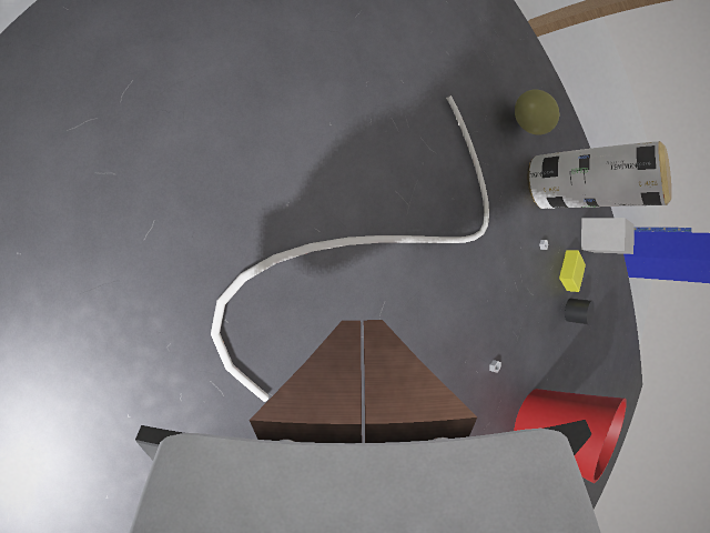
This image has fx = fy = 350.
<question>The block at (572,270) — depth? Give it in centimetres. Format: JSON</question>
<answer>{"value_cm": 33.6}</answer>
<question>Find the depth of the cup at (574,409). Give it in centimetres. Format: JSON</question>
<answer>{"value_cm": 27.2}</answer>
<question>Let me know the depth of the cap at (579,311). Give it in centimetres. Format: JSON</question>
<answer>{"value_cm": 34.7}</answer>
<question>From the nut at (495,365), how far is the cap at (579,311)? Give it in centimetres. Format: JSON</question>
<answer>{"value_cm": 16.3}</answer>
<question>Would you say the ball at (537,112) sits under 40 centimetres away from the camera? Format: JSON</question>
<answer>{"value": true}</answer>
<question>Given 10 centimetres, is the nut at (495,365) nearer the camera than that? Format: JSON</question>
<answer>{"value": false}</answer>
